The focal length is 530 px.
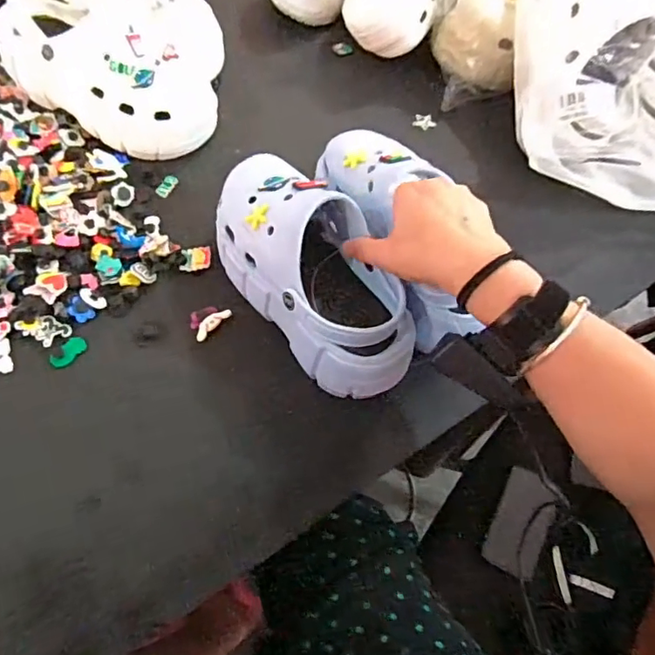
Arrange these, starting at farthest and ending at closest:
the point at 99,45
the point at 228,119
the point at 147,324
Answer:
the point at 228,119, the point at 99,45, the point at 147,324

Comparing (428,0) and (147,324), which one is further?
(428,0)

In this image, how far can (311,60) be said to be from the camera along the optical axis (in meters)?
0.762

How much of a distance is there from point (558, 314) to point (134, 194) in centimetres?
45.8

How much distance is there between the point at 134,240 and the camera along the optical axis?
1.839 feet

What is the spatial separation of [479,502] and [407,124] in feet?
1.764

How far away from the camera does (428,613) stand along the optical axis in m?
0.560

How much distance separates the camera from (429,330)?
0.492 m

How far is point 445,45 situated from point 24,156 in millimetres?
523

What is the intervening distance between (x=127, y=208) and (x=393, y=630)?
0.538 metres

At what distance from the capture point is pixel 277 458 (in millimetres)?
535

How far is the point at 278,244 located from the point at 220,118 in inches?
11.13

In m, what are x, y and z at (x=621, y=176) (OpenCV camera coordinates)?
(0.324, -0.162, 0.653)

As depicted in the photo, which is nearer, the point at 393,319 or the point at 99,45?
the point at 393,319

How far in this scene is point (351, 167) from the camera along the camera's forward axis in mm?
548

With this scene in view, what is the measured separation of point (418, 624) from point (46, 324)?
19.34 inches

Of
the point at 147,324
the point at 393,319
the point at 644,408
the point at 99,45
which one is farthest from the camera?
the point at 99,45

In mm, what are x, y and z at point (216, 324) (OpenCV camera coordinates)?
(-110, -2, 517)

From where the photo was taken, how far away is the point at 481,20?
0.720 metres

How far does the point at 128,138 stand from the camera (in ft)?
2.019

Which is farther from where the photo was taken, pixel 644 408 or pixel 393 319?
pixel 393 319

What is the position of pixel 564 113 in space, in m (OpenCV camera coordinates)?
(0.240, -0.214, 0.605)

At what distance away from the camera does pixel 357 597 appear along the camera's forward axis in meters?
0.545
